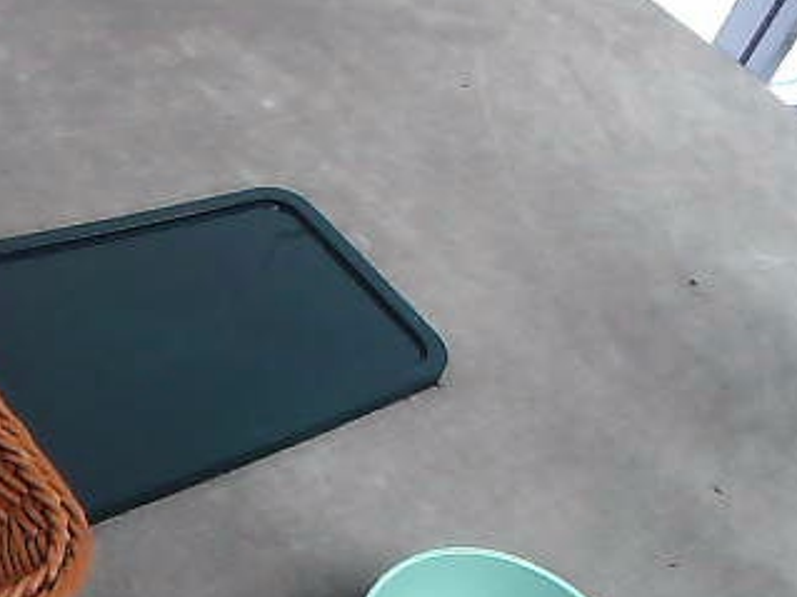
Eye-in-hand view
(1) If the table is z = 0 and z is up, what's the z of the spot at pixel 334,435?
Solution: approximately 0 mm
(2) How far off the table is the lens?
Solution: approximately 379 mm
